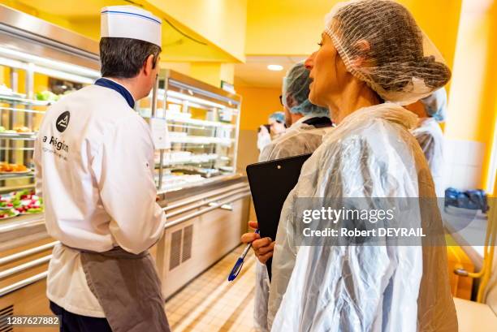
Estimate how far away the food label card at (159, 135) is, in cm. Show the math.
Endpoints: (157, 117), (162, 149)
True span ≈ 24.3 cm
Apparent span = sqrt((162 - 157)^2 + (149 - 117)^2) = 32 px
Focal length ≈ 320 px
Depth = focal length * true span / apparent span = 320 * 24.3 / 32 = 243.0 cm
